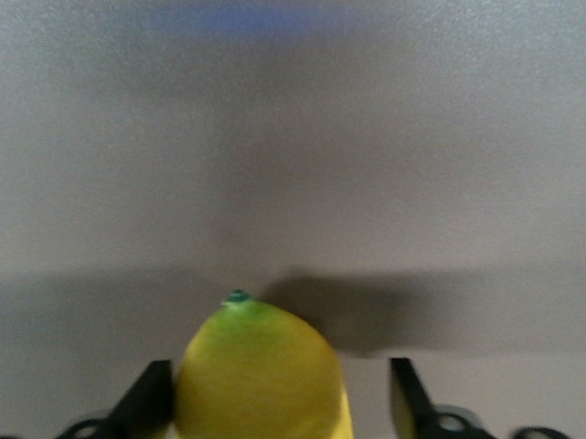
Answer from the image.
gripper lateral delta to the lemon - 0.4 cm left
